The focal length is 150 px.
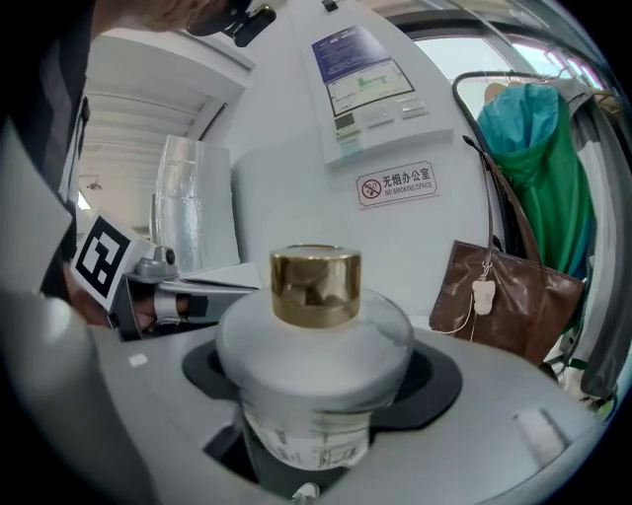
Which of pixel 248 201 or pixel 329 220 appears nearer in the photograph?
pixel 329 220

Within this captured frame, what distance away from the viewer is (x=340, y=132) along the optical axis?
425mm

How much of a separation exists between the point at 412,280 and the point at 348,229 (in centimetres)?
26.5

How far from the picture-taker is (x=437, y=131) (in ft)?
0.934

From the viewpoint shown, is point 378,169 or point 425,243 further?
point 378,169

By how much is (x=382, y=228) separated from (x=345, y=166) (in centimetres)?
25.3

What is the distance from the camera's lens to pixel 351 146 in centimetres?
41.6

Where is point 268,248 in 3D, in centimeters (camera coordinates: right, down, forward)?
(-24.0, -0.7, 69.4)

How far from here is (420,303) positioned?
398 mm

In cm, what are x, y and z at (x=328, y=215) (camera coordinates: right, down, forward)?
(3.7, -12.4, 53.2)

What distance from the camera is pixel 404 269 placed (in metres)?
0.421

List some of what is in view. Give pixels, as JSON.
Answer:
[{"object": "bottle", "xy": [313, 341]}]

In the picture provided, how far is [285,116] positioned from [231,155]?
1.553ft

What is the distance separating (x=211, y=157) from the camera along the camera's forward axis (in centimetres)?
60.2

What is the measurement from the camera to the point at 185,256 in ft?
1.620

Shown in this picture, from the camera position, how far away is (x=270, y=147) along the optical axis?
2.081 feet

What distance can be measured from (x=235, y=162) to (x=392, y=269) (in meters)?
1.020
